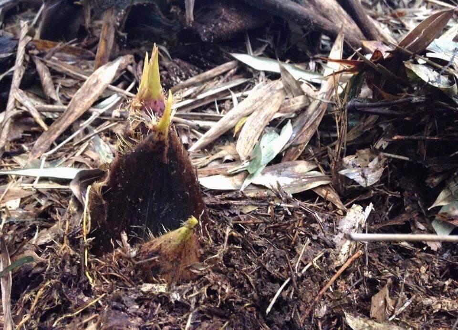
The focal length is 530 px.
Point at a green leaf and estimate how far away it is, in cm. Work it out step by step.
Pixel: (275, 67)
Opposite edges: (230, 54), (320, 79)
Apparent size = √((320 - 230)² + (79 - 54)²) = 93 px
True size ≈ 13.8 cm
Depth = focal length · true size / apparent size = 530 · 13.8 / 93 = 78.6 cm
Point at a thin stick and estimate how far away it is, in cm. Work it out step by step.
Pixel: (206, 75)
Opposite edges: (171, 89), (238, 62)
Apparent size = √((238 - 171)² + (89 - 62)²) = 72 px
True size ≈ 10.6 cm
Depth = focal length · true size / apparent size = 530 · 10.6 / 72 = 78.0 cm
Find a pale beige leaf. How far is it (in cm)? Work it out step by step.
Pixel: (272, 178)
Opposite edges: (200, 182), (327, 177)
Apparent size = √((327 - 200)² + (182 - 177)²) = 127 px
True size ≈ 15.8 cm
Depth = focal length · true size / apparent size = 530 · 15.8 / 127 = 65.9 cm
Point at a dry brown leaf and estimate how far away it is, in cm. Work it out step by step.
Pixel: (316, 108)
Opposite edges: (291, 160), (342, 34)
Apparent size = √((342 - 291)² + (160 - 34)²) = 136 px
True size ≈ 18.0 cm
Depth = focal length · true size / apparent size = 530 · 18.0 / 136 = 70.1 cm
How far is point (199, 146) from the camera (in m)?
0.701
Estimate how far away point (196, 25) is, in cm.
76.9
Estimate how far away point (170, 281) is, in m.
0.536
